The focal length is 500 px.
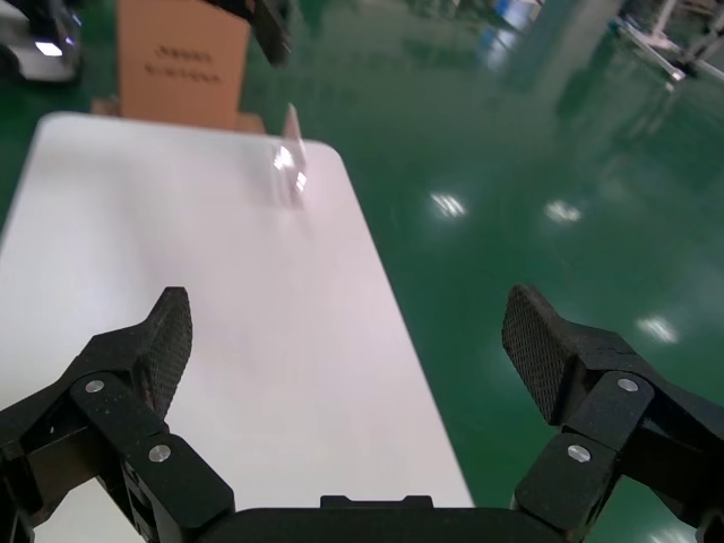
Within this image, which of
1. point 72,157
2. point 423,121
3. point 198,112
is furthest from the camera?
point 423,121

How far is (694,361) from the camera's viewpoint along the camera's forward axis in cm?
173.0

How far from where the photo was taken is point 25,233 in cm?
67.1

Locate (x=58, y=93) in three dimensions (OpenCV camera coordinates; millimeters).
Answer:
(-1091, -641, 1678)

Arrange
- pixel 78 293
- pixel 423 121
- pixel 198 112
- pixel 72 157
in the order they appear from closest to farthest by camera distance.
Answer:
pixel 78 293, pixel 72 157, pixel 198 112, pixel 423 121

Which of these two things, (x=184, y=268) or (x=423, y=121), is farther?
(x=423, y=121)

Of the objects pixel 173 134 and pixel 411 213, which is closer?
pixel 173 134

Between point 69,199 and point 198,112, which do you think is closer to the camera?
point 69,199

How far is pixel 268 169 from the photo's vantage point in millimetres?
916

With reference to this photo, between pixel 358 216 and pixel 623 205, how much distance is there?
1.852m

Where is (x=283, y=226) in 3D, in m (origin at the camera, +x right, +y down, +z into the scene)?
(-0.133, -0.075, 0.820)

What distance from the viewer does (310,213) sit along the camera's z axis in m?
0.861

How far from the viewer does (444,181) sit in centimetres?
209.9

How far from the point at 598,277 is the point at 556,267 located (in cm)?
17.1

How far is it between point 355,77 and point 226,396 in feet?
7.498

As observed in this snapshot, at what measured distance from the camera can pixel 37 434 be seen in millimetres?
87

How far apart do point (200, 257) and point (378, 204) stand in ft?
3.969

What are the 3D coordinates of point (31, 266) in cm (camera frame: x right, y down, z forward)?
(-45.7, -0.7, 64.0)

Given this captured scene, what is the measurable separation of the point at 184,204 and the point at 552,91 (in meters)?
2.767

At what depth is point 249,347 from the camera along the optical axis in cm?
65.2

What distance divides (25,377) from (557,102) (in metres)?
2.994

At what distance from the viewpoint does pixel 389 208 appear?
1882 millimetres

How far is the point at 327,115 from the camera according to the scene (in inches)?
87.90
